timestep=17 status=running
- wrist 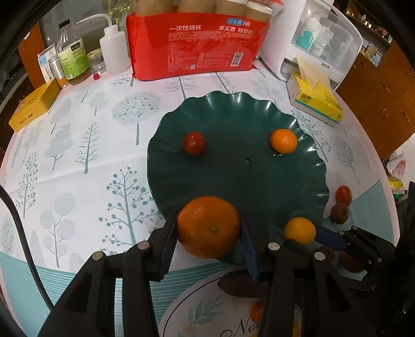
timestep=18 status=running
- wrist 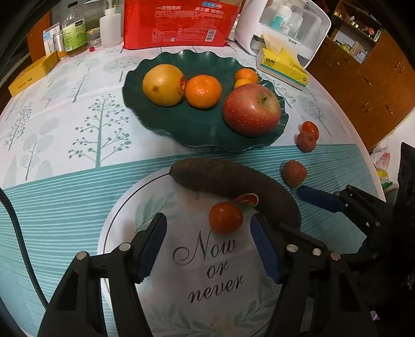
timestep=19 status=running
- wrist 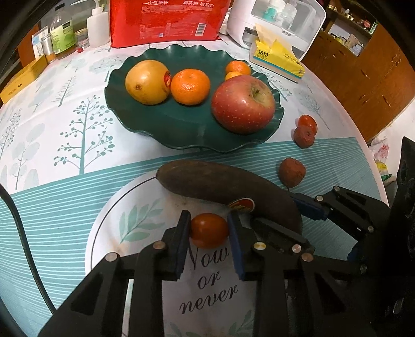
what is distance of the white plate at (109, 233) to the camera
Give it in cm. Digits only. 11
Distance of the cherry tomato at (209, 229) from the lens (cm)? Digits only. 11
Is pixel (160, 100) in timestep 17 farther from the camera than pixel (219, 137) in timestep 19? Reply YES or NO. YES
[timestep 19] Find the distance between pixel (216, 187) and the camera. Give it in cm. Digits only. 12
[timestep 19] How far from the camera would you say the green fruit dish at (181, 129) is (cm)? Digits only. 15
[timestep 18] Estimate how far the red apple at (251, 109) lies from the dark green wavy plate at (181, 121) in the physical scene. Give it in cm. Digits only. 8
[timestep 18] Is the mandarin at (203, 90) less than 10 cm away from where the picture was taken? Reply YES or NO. NO
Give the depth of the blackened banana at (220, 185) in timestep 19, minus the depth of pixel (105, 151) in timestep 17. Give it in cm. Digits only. -7
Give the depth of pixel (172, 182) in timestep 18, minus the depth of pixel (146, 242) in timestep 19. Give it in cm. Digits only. 4
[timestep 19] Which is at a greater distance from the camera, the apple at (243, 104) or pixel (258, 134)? pixel (258, 134)
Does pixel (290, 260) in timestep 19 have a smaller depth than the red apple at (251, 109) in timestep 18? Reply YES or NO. YES
